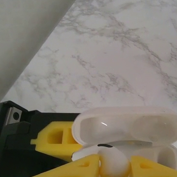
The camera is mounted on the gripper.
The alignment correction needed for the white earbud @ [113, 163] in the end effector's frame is 0.001 m to the left and 0.008 m up.
